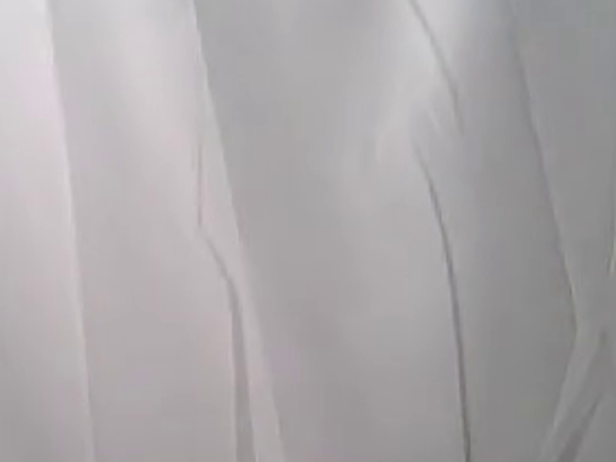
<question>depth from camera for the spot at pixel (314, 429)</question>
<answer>roughly 827mm</answer>
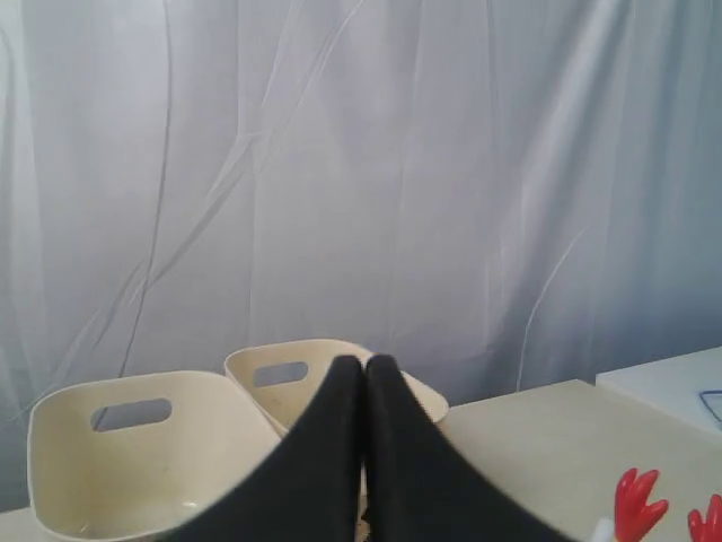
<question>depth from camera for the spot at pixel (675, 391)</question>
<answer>roughly 980mm</answer>
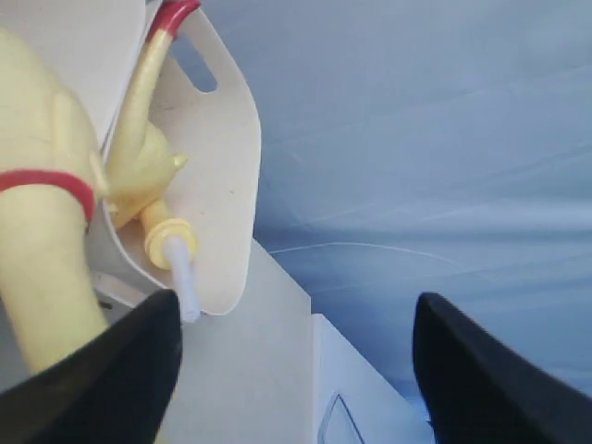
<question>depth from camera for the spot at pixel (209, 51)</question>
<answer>roughly 445mm</answer>
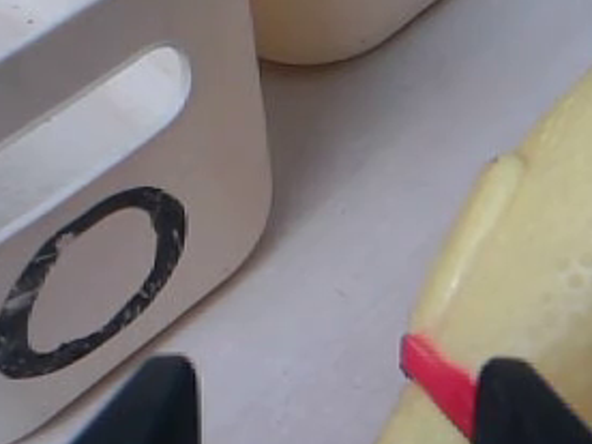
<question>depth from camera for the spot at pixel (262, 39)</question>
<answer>roughly 403mm</answer>
